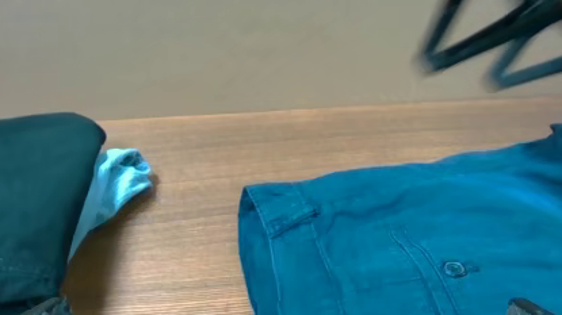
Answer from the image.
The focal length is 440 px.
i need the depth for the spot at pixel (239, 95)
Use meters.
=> 0.606 meters
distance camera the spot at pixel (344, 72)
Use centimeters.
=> 60.3 centimeters
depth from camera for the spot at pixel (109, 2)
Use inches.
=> 20.7 inches
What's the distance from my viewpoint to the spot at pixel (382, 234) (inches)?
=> 12.7 inches
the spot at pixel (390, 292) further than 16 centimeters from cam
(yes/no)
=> Yes
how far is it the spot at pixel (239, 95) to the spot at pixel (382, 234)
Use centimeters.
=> 34.3 centimeters
